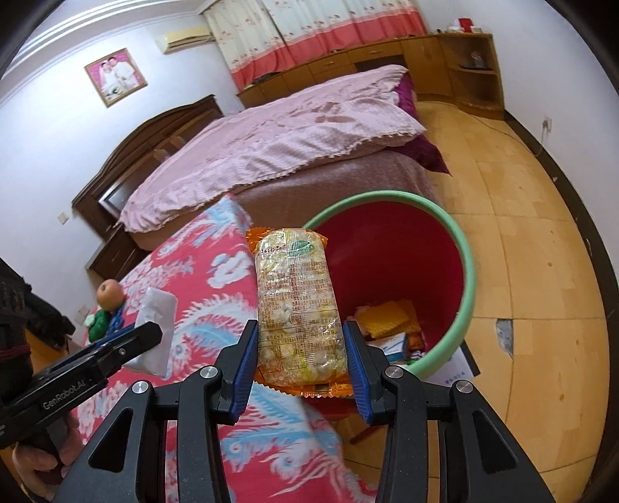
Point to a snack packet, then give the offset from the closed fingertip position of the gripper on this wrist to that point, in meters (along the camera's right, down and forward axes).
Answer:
(298, 306), offset (-0.004, -0.017, -0.015)

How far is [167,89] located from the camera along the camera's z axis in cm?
180.8

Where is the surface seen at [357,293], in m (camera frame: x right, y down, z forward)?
(0.093, 0.051, 0.415)

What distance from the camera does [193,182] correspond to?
1003 mm

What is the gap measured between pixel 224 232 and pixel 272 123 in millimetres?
1063

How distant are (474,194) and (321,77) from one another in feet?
7.76

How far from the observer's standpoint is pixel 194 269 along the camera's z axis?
1.148 ft

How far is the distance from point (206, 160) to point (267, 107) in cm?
95.9

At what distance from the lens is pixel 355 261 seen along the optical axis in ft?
1.20

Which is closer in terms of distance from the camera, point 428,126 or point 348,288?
point 348,288

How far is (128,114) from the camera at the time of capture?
4.981 ft

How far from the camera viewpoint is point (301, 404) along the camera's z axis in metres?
0.16

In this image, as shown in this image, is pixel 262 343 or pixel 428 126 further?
pixel 428 126

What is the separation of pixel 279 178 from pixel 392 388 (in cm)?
70.2

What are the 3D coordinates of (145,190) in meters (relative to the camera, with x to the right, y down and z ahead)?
(-1.232, -0.576, 1.491)

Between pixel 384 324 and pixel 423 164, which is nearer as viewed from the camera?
pixel 384 324

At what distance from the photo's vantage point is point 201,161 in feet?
4.45

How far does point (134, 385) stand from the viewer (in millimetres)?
61
